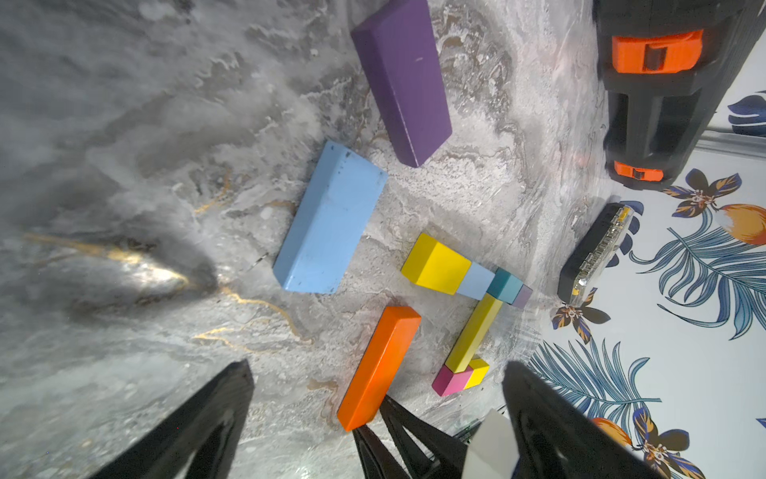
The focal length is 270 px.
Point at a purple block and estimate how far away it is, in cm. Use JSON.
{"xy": [395, 44], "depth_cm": 10.0}
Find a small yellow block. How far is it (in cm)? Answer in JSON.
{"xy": [477, 373], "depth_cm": 35.0}
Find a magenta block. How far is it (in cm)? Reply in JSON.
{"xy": [451, 381], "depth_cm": 29.4}
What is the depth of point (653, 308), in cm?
60.2
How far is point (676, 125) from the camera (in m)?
0.310
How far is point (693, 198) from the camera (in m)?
0.609
